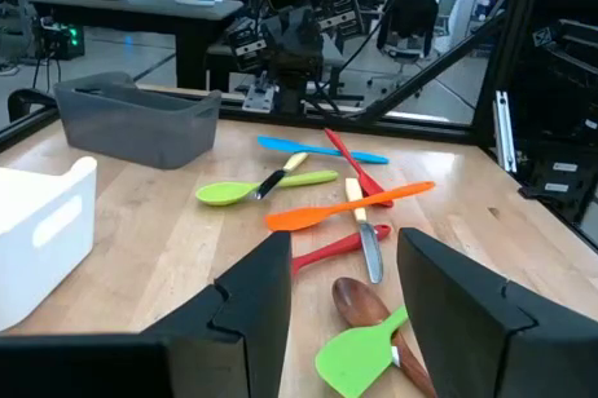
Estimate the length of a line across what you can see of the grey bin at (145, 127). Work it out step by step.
True size ≈ 21.2 cm
Edges: (56, 103), (214, 135)
Apparent size = √((214 − 56)² + (135 − 103)²) = 161 px
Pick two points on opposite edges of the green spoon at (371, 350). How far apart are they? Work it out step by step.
True size ≈ 3.4 cm
Edges: (350, 329), (387, 366)
Apparent size = √((387 − 350)² + (366 − 329)²) = 52 px
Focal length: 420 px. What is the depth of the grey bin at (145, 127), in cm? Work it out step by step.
Distance = focal length × true size ÷ apparent size = 420 × 21.2 ÷ 161 = 55.3 cm
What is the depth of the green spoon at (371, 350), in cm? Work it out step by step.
Distance = focal length × true size ÷ apparent size = 420 × 3.4 ÷ 52 = 27.5 cm
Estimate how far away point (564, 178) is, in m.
0.80
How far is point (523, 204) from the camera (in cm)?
57.0
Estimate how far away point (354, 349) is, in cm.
28.5
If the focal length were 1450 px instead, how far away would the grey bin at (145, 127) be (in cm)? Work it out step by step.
Distance = focal length × true size ÷ apparent size = 1450 × 21.2 ÷ 161 = 190.9 cm
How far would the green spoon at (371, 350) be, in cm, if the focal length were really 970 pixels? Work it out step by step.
Distance = focal length × true size ÷ apparent size = 970 × 3.4 ÷ 52 = 63.4 cm
